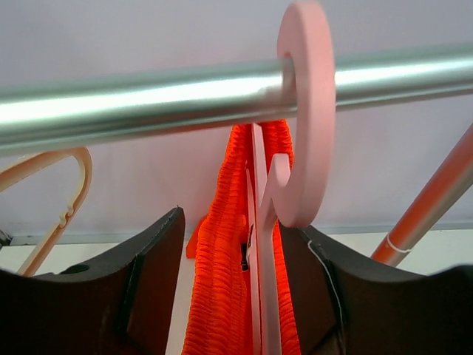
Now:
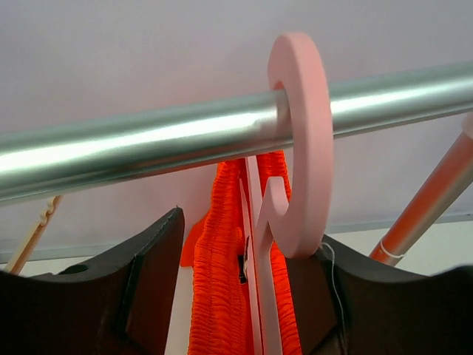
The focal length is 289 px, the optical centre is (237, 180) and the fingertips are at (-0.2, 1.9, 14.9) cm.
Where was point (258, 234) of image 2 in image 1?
[262, 214]
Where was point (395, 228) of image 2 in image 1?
[401, 223]
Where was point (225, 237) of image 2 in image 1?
[230, 222]
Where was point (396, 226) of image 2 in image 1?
[402, 220]
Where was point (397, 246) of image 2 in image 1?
[403, 241]
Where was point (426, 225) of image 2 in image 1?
[431, 222]
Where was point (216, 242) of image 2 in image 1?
[220, 227]
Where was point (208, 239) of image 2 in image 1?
[213, 223]
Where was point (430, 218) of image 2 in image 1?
[435, 215]
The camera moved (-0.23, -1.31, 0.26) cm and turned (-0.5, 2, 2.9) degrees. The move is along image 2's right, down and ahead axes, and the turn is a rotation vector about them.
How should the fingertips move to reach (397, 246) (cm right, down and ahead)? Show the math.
In image 1: (403, 241)
Lens distortion: small
With the camera's turn undone = (403, 241) rotated by (0.5, -2, -2.9) degrees = (392, 229)
Disparity in y = 229 - 246 = -17 px
Pixels from centre = 229 - 180 = 49 px
Depth = (focal length · move down - pixels from centre · move ahead) / disparity = (289 · (-1.31) - 49 · 0.26) / (-17) = (-378.59 - 12.74) / (-17) = -391.33 / (-17) = 23.0 cm
Right of the camera ≈ 12.9 cm
Down from the camera ≈ 5.4 cm
From the fingertips = (right, down, depth) - fingertips = (12.9, 5.4, 23.0) - (-0.2, 1.9, 14.9) = (13.1, 3.5, 8.1) cm
Between the fingers? no
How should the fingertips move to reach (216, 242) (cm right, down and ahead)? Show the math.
In image 1: (220, 227)
Lens distortion: small, but there's too little parallax to triangulate reliably
Estimated depth ≈ 21.3 cm
Right of the camera = (x - centre x) · depth / focal length = (216 - 237) · 21.3 / 289 = -1.5 cm
Down from the camera = (y - centre y) · depth / focal length = (242 - 180) · 21.3 / 289 = 4.6 cm
From the fingertips = (right, down, depth) - fingertips = (-1.5, 4.6, 21.3) - (-0.2, 1.9, 14.9) = (-1.3, 2.7, 6.4) cm
Between the fingers? no
